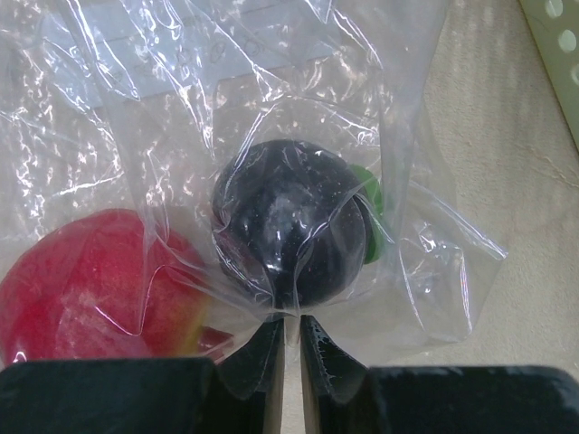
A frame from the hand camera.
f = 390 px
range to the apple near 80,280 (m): 0.131
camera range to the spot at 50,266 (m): 0.134
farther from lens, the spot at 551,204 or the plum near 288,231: spot at 551,204
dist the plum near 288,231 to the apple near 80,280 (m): 0.071
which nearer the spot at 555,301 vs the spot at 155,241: spot at 155,241
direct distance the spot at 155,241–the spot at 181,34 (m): 0.093
